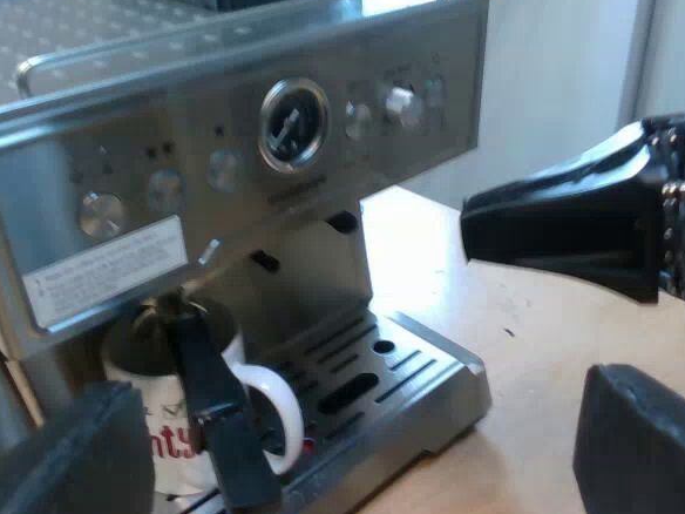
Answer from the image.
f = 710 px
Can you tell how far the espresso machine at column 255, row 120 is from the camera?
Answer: 326 mm
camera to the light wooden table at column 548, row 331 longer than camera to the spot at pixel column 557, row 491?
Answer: Yes
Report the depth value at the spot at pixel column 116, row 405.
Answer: 104 mm
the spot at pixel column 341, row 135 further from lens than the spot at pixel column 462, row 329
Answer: No
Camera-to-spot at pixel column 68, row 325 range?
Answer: 296 mm
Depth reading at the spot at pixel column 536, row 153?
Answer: 1419 mm
